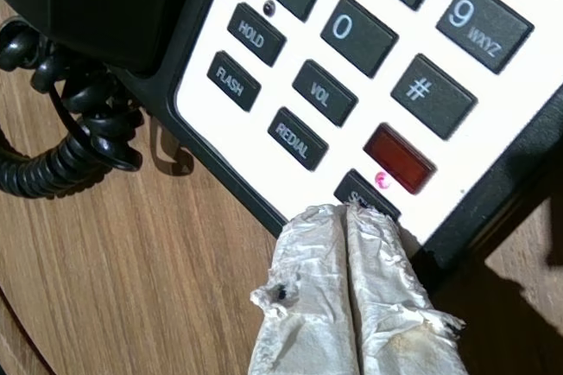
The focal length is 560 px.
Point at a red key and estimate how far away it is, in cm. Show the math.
Location: (399, 156)
Endpoints: (373, 134), (426, 183)
Apparent size = √((426 - 373)² + (183 - 134)²) = 72 px
Actual size ≈ 1.5 cm
Depth = focal length × actual size / apparent size = 560 × 1.5 / 72 = 11.7 cm
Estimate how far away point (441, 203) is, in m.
0.11
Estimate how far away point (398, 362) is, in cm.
8.5
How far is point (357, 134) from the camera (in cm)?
11.7
